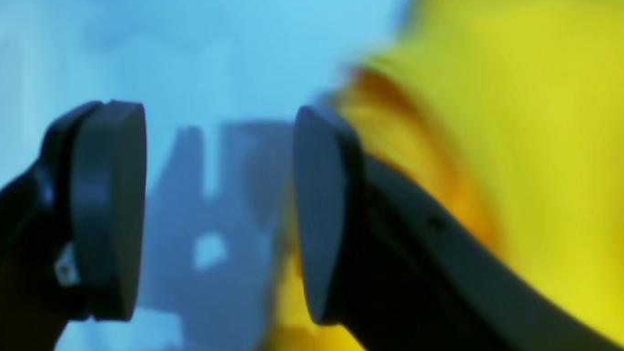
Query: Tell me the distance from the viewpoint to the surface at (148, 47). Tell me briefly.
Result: That's 0.20 m.
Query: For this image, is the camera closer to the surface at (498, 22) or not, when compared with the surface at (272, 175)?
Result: yes
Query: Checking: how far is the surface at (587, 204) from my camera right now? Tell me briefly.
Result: Roughly 0.17 m from the viewpoint.
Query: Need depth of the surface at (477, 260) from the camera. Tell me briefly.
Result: About 0.07 m from the camera.
